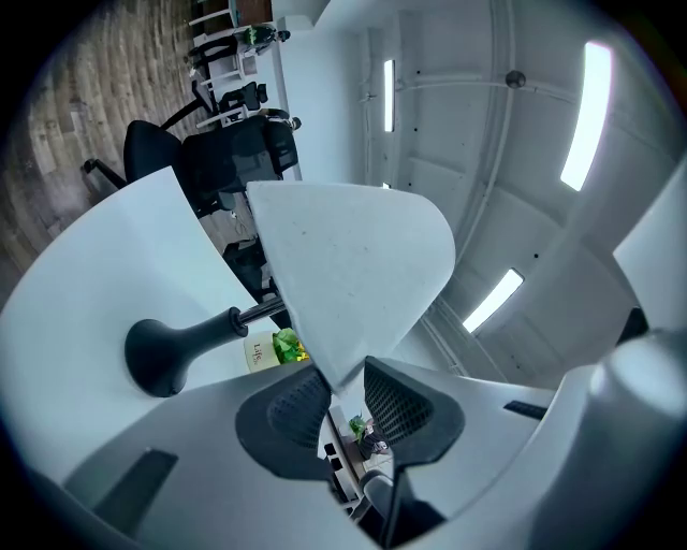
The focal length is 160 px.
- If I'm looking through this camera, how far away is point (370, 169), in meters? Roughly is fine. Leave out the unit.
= 3.4
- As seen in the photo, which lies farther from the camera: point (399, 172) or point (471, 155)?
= point (399, 172)
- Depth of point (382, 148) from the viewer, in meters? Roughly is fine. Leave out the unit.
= 2.9
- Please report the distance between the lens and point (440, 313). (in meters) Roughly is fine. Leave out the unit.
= 3.0
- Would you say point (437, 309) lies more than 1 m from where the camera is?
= Yes
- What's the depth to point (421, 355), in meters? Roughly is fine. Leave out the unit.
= 2.9
